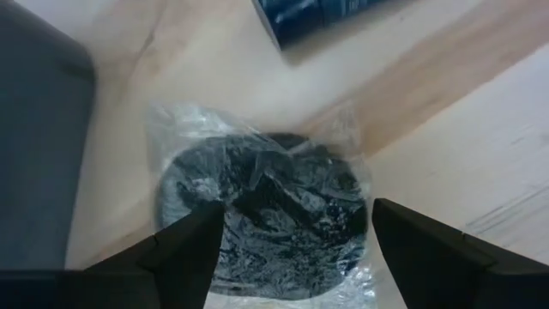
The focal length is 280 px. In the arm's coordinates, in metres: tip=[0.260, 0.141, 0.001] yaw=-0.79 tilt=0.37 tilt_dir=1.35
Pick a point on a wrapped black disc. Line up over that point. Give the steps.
Wrapped black disc: at (261, 214)
Spot straight below the gripper: (306, 198)
Gap right in the image ≈ -0.020 m
Gap up in the image ≈ -0.008 m
Image right, in the arm's axes = (cos(yaw), sin(yaw)) = (cos(-0.79), sin(-0.79)) = (0.704, -0.710)
Image up, in the arm's axes = (-sin(yaw), cos(yaw)) = (0.710, 0.704)
Move = gap right × image right + gap up × image up = -0.020 × (0.704, -0.710) + (-0.008) × (0.710, 0.704) = (-0.020, 0.009) m
New position = tip + move = (0.260, 0.141) + (-0.020, 0.009) = (0.240, 0.150) m
Distance to move = √((-0.020)² + 0.009²) = 0.022 m
Lined up to begin with (within 0.02 m)? 0.022 ≥ 0.02, so no
